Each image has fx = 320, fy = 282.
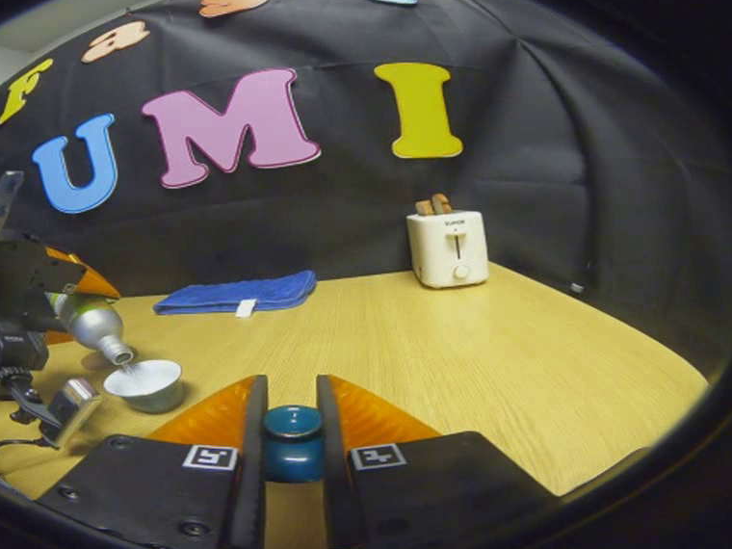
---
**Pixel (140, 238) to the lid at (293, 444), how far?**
792 mm

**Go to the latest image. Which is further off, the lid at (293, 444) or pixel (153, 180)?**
Pixel (153, 180)

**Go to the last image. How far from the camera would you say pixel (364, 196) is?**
660 mm

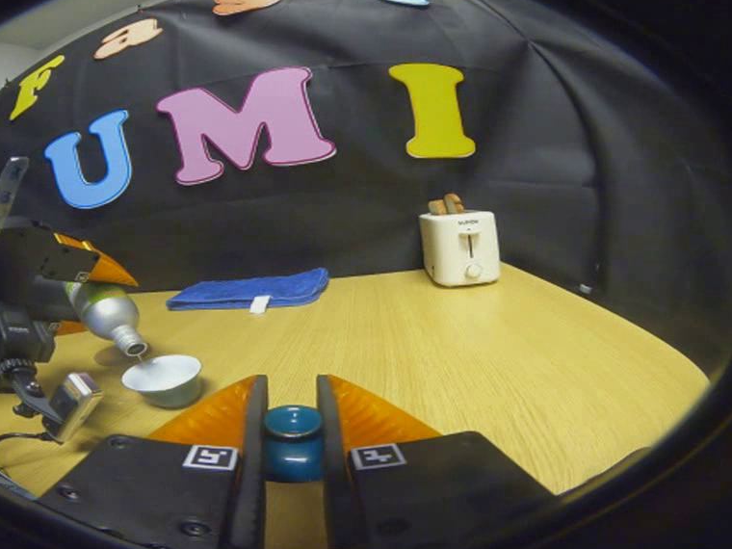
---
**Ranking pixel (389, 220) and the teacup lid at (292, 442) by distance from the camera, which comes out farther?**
Pixel (389, 220)

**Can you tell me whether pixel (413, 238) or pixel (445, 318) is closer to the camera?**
Pixel (445, 318)

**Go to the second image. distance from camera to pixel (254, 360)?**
366 mm

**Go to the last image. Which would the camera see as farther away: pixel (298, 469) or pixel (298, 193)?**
Pixel (298, 193)

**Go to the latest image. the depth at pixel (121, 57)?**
436 mm

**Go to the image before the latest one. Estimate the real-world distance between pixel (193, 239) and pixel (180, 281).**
154 mm

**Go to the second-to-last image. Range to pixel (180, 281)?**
711 mm

